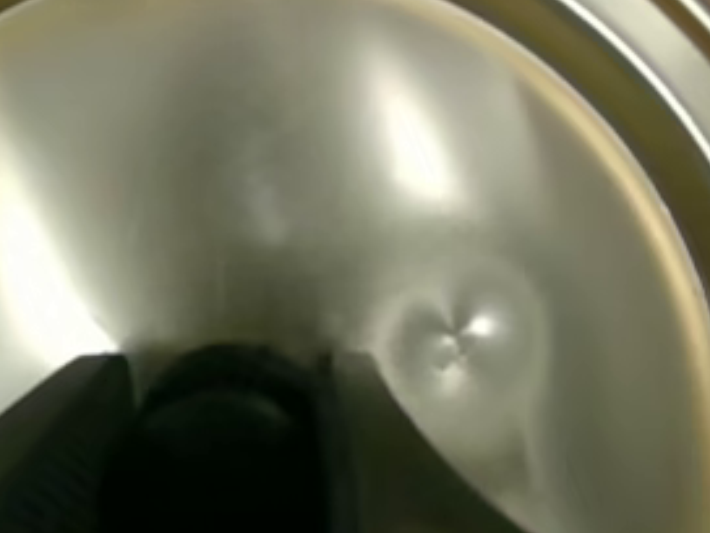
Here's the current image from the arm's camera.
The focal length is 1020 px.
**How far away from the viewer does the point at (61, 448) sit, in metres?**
Approximately 0.100 metres.

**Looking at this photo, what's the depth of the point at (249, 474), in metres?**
The depth is 0.114 metres.

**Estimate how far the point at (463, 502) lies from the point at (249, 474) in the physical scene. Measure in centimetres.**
Roughly 3.8 centimetres in a straight line.

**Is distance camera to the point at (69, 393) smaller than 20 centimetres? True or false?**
true

